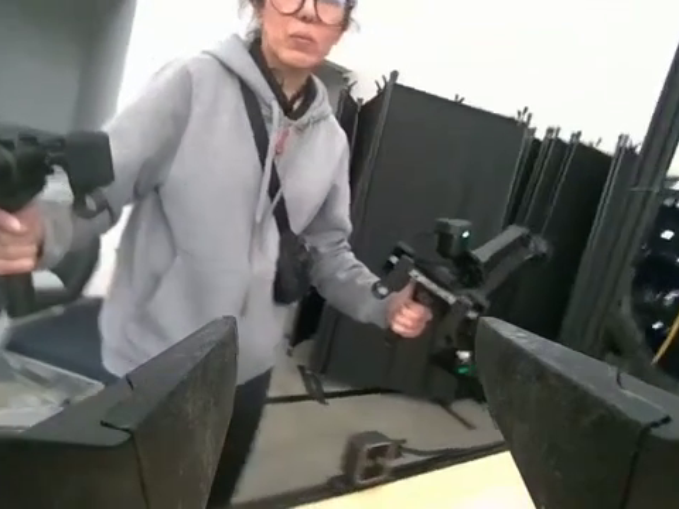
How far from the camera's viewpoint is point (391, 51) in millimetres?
3089

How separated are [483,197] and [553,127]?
744 millimetres

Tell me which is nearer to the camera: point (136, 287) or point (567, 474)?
point (567, 474)

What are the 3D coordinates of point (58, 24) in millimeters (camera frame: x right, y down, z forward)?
(-1931, -1578, 3058)

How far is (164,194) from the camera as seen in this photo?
74.3 cm

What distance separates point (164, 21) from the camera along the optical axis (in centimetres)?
291.1

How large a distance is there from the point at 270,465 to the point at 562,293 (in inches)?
80.26

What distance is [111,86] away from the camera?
3017 mm

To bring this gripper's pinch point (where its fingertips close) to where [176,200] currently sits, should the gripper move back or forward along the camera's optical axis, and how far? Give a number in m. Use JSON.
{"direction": "forward", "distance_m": 0.631}

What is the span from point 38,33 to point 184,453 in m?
3.883

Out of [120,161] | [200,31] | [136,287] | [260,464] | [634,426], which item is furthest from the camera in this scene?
[200,31]

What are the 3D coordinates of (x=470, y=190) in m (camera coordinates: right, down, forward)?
(0.728, -0.359, 2.604)

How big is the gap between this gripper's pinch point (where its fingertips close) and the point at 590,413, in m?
0.051

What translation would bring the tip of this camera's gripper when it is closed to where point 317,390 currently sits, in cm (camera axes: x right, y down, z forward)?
(-13.2, 75.3, 248.1)

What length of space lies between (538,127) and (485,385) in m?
3.152

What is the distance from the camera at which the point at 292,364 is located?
9.538ft

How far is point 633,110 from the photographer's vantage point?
307.1 cm

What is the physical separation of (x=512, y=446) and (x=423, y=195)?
8.108 feet

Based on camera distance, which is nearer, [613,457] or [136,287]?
[613,457]

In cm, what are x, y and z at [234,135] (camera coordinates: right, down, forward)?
(-17.4, -19.6, 74.9)

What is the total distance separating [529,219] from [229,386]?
2929mm

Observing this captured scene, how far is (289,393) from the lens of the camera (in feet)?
8.136

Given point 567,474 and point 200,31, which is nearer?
point 567,474

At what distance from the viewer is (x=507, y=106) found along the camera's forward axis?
9.377ft

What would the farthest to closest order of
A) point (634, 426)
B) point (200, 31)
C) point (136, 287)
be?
point (200, 31), point (136, 287), point (634, 426)

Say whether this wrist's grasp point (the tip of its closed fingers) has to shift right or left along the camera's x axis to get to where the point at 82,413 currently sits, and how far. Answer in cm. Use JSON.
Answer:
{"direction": "left", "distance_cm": 4.1}

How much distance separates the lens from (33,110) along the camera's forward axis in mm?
3105
